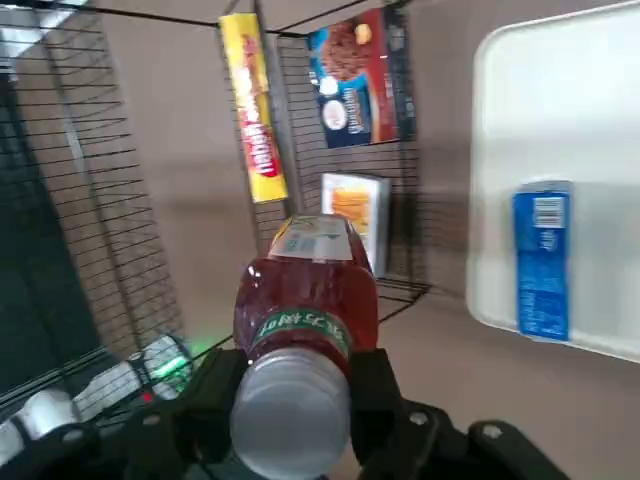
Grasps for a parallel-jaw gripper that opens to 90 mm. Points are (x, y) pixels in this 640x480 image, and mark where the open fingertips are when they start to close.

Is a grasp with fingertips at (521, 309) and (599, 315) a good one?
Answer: No

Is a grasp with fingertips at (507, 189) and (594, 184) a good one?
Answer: No

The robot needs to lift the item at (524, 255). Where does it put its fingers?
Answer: [[512, 258], [584, 263]]

